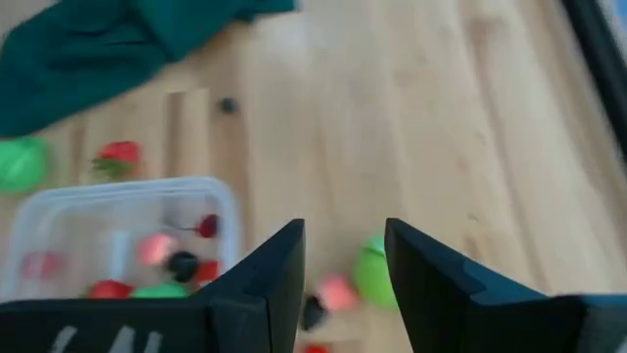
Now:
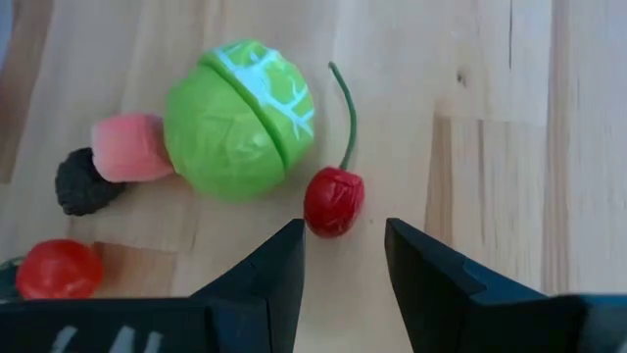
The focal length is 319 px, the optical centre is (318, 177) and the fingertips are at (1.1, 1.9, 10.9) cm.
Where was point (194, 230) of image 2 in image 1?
[368, 326]
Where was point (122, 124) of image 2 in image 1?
[335, 283]
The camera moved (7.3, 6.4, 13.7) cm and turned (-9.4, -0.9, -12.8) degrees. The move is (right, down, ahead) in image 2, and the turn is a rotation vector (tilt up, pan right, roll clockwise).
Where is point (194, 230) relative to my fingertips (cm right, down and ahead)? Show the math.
Same point in image 1: (368, 326)
Lens distortion: small
With the camera's turn undone = (368, 326) rotated by (9.4, 0.9, 12.8) degrees = (343, 274)
Disparity in x = 343 - 194 = 149 px
Pixels from centre = 343 - 318 = 25 px
Depth = (focal length × move right - pixels from centre × move ahead) / disparity = (319 × 7.3 - 25 × 13.7) / 149 = (2328.7 - 342.5) / 149 = 1986.2 / 149 = 13.3 cm
Right of the camera = (x - centre x) × depth / focal length = (194 - 318) × 13.3 / 319 = -5.2 cm
Down from the camera = (y - centre y) × depth / focal length = (230 - 177) × 13.3 / 319 = 2.2 cm
Offset = (right, down, depth) - fingertips = (-5.2, 2.2, 13.3) - (1.1, 1.9, 10.9) = (-6.3, 0.3, 2.4) cm
Would the fingertips close on that exact spot? no
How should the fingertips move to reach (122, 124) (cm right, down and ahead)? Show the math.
Same point in image 1: (335, 283)
Lens distortion: small
With the camera's turn undone = (335, 283) rotated by (9.4, 0.9, 12.8) degrees = (322, 229)
Disparity in x = 322 - 122 = 200 px
Pixels from centre = 322 - 318 = 4 px
Depth = (focal length × move right - pixels from centre × move ahead) / disparity = (319 × 7.3 - 4 × 13.7) / 200 = (2328.7 - 54.8) / 200 = 2273.9 / 200 = 11.4 cm
Right of the camera = (x - centre x) × depth / focal length = (122 - 318) × 11.4 / 319 = -7.0 cm
Down from the camera = (y - centre y) × depth / focal length = (124 - 177) × 11.4 / 319 = -1.9 cm
Offset = (right, down, depth) - fingertips = (-7.0, -1.9, 11.4) - (1.1, 1.9, 10.9) = (-8.1, -3.8, 0.5) cm
Would the fingertips close on that exact spot? no
